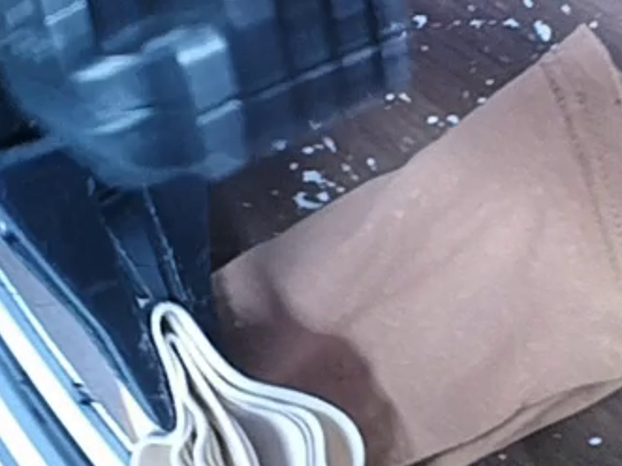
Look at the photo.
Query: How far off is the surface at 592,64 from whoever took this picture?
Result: Approx. 17.2 centimeters
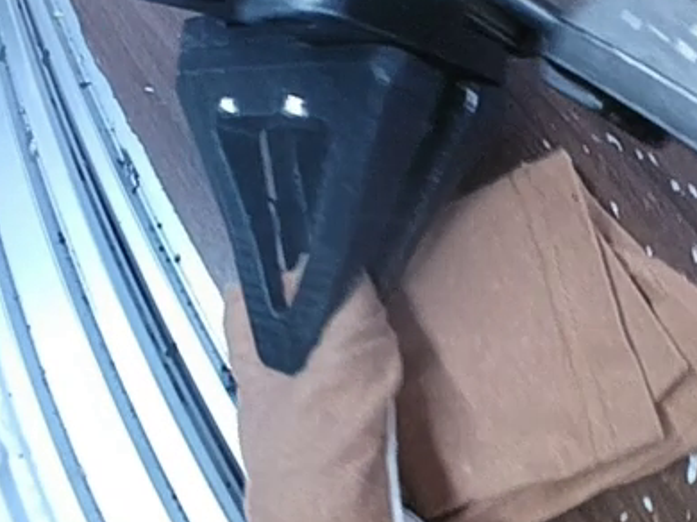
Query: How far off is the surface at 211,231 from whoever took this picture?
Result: Approx. 20.4 centimeters
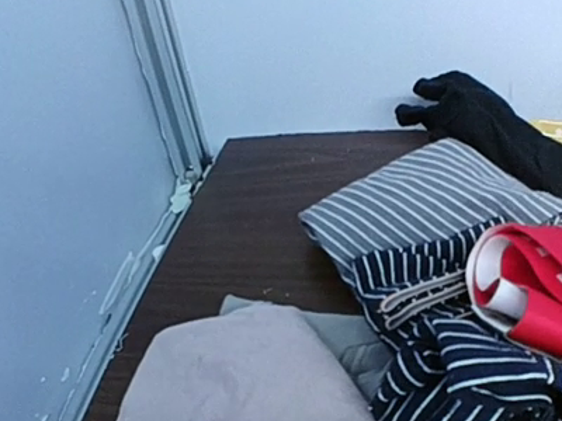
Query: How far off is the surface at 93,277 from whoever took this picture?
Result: Approx. 33.4 centimeters
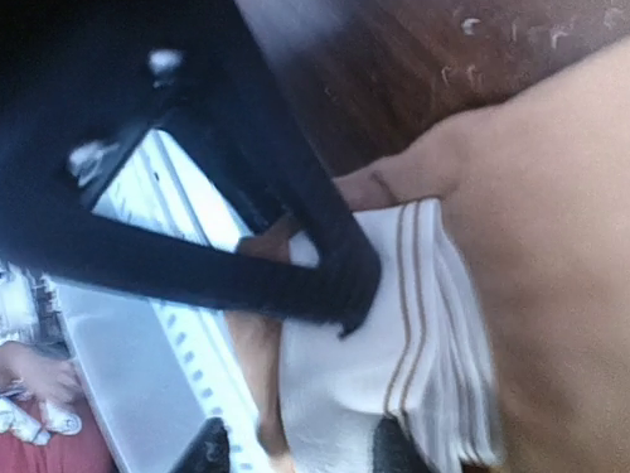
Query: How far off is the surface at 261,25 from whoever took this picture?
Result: Approx. 13.2 centimeters
